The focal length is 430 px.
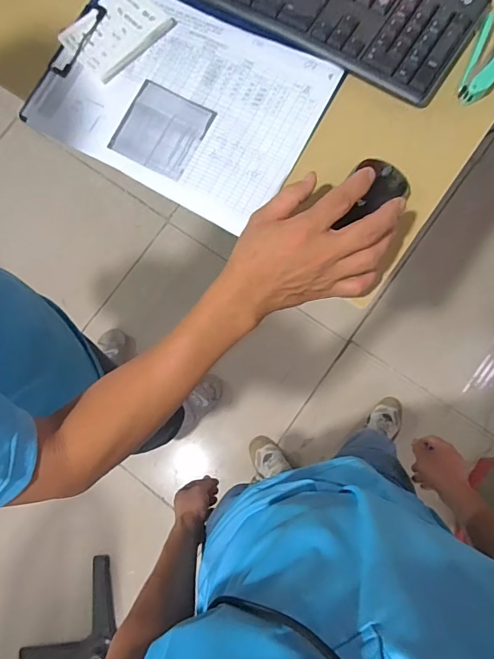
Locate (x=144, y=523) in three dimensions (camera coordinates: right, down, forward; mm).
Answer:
(-354, 668, 1428)

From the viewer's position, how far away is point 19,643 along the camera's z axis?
4.460ft

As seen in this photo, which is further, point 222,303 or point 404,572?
point 222,303

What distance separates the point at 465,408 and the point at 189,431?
3.115ft

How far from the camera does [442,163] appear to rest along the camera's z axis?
47.0cm

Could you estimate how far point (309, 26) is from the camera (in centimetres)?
48.0

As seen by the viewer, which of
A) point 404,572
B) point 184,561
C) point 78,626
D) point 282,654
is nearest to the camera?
point 282,654

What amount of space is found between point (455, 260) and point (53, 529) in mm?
1657

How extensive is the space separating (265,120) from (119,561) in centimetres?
146.5

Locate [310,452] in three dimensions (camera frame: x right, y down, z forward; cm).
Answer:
(20.8, 41.0, 141.4)

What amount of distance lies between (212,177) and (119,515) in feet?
4.323

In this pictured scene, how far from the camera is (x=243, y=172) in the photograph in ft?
1.541

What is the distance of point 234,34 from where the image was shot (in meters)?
0.498

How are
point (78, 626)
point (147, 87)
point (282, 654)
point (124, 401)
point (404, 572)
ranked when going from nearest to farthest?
point (282, 654), point (404, 572), point (124, 401), point (147, 87), point (78, 626)

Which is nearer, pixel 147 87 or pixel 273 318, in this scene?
pixel 147 87

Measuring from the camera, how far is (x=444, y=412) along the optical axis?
139.4 cm

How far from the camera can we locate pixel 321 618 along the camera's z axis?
0.900ft

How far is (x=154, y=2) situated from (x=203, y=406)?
1.101 metres

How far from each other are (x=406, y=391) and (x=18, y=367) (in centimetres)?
121.8

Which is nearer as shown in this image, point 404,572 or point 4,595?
point 404,572

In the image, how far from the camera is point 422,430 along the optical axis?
1389 millimetres

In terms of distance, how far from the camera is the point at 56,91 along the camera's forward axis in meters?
0.493

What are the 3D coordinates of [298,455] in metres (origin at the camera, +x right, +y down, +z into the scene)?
(0.169, 0.422, 1.414)
